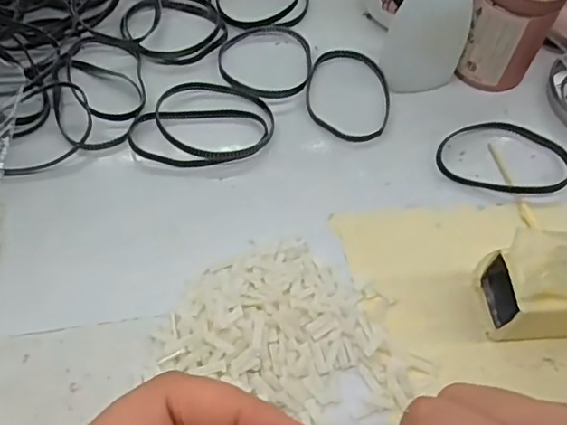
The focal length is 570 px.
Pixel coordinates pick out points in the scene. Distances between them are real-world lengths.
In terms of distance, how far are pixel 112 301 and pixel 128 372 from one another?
0.035 meters

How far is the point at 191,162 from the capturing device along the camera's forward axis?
0.964 ft

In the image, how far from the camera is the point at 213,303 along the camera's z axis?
245 mm

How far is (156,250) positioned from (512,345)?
16.5 centimetres

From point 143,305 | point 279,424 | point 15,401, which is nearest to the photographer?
point 279,424

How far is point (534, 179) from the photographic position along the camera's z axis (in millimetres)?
312

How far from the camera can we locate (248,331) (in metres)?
0.237

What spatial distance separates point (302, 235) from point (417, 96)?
12.2cm

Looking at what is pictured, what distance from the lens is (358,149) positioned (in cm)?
31.2

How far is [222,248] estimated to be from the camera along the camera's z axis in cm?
27.0

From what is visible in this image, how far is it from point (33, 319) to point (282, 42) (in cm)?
21.6

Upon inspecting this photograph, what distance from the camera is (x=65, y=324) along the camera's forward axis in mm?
246

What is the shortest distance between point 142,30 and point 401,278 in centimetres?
21.6

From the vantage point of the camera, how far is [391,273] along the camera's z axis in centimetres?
26.9

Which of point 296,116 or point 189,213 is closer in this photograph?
point 189,213

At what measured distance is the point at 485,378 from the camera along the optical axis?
0.805 ft

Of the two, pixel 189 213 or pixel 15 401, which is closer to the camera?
pixel 15 401

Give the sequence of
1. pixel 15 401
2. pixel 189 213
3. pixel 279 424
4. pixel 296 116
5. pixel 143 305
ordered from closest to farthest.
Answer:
pixel 279 424 → pixel 15 401 → pixel 143 305 → pixel 189 213 → pixel 296 116

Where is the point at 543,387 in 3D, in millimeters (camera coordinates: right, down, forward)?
(110, 74, 246)

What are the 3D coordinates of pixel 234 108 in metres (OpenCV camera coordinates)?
(-0.027, -0.057, 0.313)

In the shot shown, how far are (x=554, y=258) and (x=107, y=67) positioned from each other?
254 mm

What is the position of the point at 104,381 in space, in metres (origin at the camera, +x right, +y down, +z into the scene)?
(-0.074, 0.070, 0.233)

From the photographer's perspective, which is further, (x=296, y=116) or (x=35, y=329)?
(x=296, y=116)
